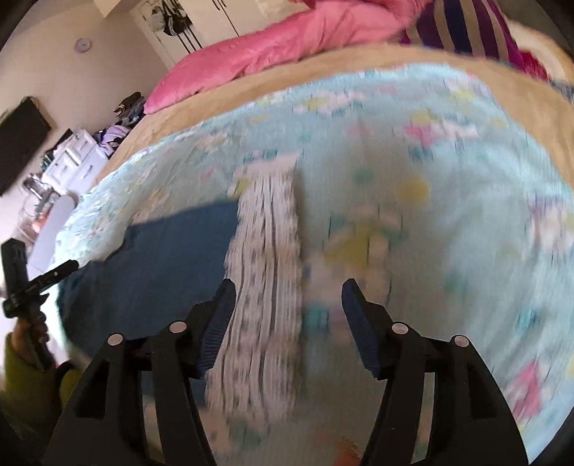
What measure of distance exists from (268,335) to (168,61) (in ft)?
12.027

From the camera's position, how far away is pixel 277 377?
124 mm

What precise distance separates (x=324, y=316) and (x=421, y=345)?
84 mm

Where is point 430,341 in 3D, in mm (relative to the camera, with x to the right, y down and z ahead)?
(55, 42, 67)

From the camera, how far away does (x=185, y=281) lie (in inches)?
7.82

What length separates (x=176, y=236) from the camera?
0.248 metres

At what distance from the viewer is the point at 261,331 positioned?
5.84 inches

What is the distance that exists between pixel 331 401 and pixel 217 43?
4.770 feet

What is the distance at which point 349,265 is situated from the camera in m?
0.156

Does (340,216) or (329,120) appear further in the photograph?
(329,120)

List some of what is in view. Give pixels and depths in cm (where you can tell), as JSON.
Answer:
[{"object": "blue cloth", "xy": [170, 260], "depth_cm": 22.6}, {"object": "wall screen", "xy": [16, 143]}]

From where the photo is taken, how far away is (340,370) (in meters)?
0.115

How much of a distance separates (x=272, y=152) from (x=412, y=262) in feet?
0.709

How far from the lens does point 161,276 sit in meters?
0.217

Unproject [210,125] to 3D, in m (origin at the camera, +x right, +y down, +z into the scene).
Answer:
(-0.169, -0.236, 0.436)

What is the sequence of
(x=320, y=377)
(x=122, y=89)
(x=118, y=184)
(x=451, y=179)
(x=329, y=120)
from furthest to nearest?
(x=122, y=89) > (x=118, y=184) > (x=329, y=120) > (x=451, y=179) > (x=320, y=377)

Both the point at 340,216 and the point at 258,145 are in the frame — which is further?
the point at 258,145

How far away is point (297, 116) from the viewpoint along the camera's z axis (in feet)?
1.014
